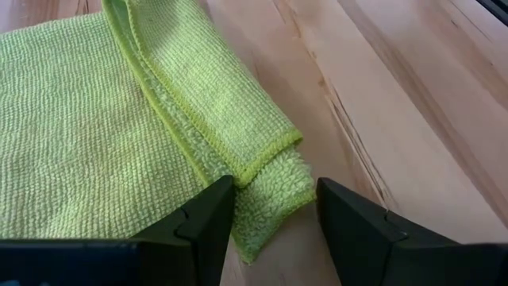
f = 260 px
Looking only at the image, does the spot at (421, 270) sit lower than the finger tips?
Yes.

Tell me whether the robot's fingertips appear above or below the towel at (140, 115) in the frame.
Below.

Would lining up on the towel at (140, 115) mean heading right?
No

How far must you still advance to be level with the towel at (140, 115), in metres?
Approx. 0.024 metres.

